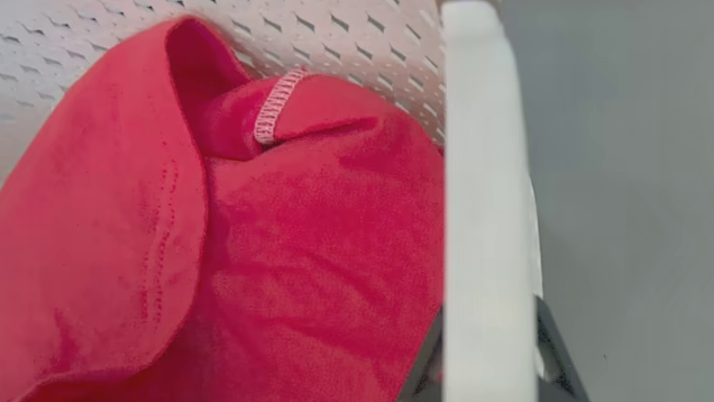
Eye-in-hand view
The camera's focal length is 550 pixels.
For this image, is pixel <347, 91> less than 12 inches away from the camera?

yes

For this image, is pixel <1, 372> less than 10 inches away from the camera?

yes

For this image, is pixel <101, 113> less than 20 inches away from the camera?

yes

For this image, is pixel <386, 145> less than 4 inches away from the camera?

no

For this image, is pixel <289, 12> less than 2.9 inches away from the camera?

no

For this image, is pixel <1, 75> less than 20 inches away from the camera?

yes

